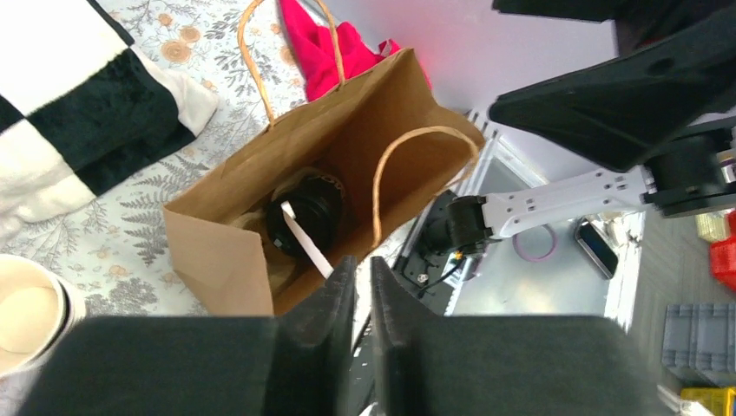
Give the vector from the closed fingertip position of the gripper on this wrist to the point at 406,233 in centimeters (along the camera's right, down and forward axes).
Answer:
(6.7, 1.9, 51.2)

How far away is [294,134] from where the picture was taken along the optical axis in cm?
33.1

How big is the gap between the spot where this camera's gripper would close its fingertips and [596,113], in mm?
135

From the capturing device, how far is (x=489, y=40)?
67.7 centimetres

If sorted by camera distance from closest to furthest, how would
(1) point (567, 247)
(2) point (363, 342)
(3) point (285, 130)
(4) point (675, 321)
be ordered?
(3) point (285, 130) → (2) point (363, 342) → (1) point (567, 247) → (4) point (675, 321)

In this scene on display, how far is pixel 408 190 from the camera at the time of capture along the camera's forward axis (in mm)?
454

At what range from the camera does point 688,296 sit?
8.179ft

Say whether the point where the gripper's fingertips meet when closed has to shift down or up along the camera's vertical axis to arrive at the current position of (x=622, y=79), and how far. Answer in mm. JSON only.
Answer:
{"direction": "up", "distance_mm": 76}

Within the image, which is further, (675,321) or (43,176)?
(675,321)

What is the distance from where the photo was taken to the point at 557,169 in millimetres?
836

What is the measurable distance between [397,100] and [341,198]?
17.9cm

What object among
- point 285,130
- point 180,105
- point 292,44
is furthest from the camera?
point 292,44

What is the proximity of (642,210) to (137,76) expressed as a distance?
2.023 feet

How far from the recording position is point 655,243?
2.491 metres

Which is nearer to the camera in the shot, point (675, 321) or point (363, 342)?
point (363, 342)

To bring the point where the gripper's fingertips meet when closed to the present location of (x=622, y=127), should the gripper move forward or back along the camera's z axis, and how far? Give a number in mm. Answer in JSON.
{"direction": "forward", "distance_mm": 32}

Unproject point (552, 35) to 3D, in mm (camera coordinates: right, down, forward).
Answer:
(308, -298, 624)

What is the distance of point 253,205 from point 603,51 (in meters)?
0.609

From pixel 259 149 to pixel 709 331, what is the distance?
2.752 m

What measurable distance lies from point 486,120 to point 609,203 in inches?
17.13

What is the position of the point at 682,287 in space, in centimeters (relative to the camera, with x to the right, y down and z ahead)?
(211.6, 51.0, 249.5)

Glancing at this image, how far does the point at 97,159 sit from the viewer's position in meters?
0.440

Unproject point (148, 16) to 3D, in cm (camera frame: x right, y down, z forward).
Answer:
(-33.4, -29.6, 55.7)

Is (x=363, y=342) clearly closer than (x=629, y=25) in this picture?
No

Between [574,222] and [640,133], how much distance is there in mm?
783

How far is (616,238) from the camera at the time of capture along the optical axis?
91.3 cm

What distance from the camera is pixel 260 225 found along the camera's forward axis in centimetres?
50.1
